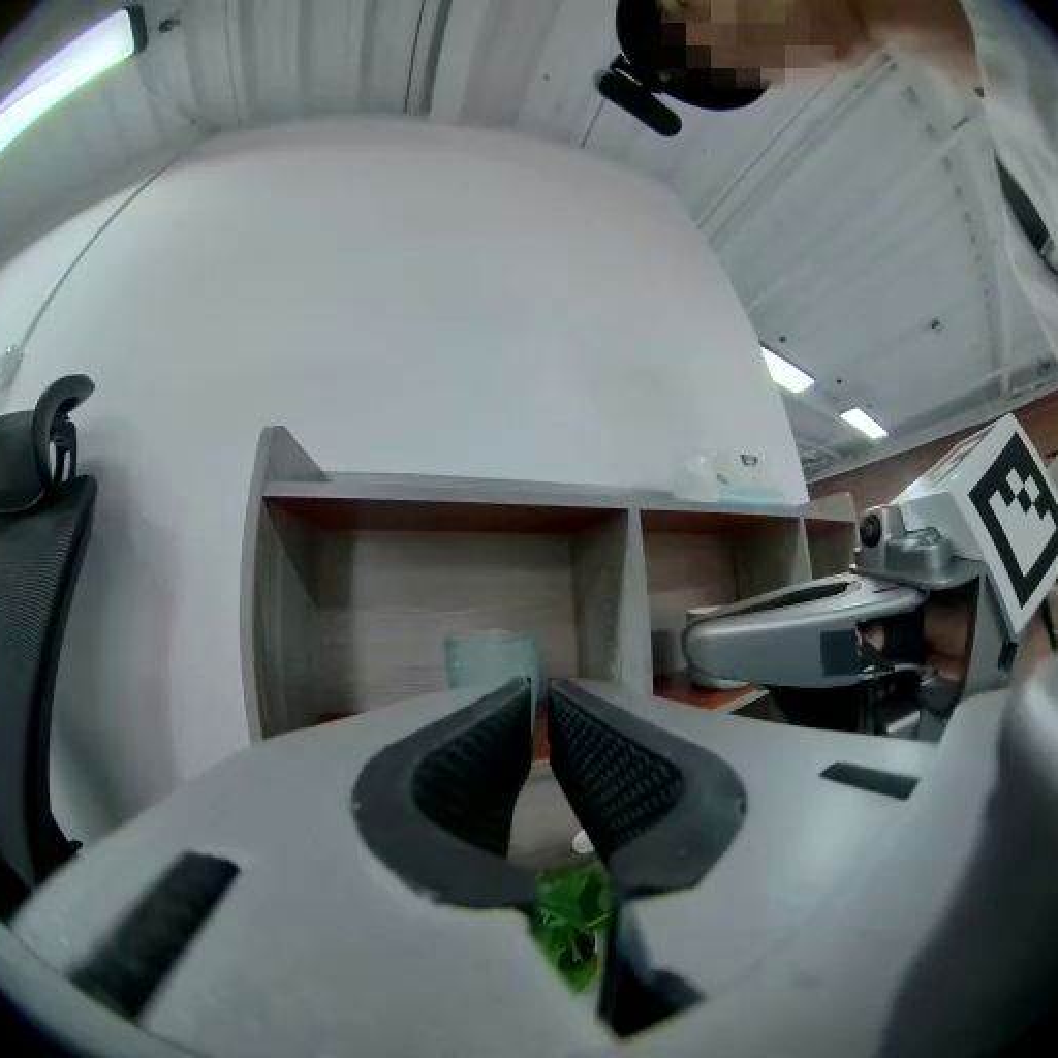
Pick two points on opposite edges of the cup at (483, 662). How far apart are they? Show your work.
True size ~ 7.3 cm
Endpoints: (444, 658), (541, 670)
Apparent size = sqrt((541 - 444)**2 + (670 - 658)**2) = 98 px
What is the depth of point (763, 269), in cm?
129.5
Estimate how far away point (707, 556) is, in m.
0.467
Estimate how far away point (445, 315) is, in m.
0.411
